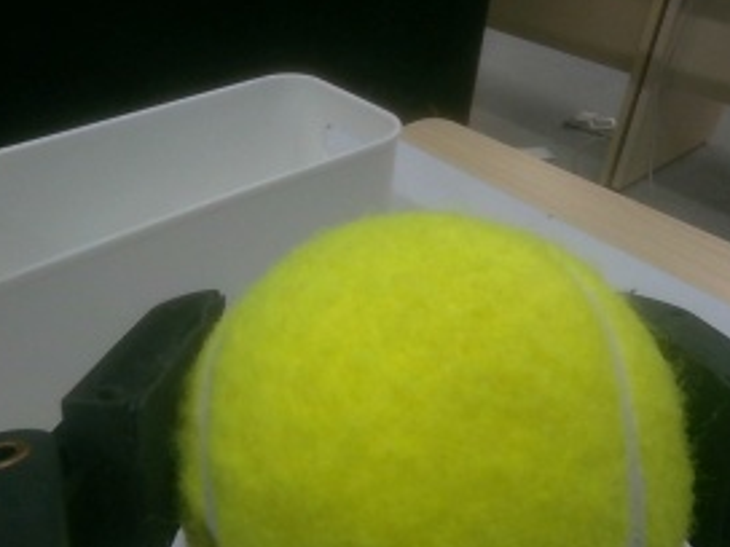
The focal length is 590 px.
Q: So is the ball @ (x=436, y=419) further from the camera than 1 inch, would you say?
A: yes
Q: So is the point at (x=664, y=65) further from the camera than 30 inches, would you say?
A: yes
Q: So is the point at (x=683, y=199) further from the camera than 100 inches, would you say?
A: no
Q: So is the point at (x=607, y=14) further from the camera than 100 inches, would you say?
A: no
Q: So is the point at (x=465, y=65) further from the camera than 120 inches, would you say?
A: no
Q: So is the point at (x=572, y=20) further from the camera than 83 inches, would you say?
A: no
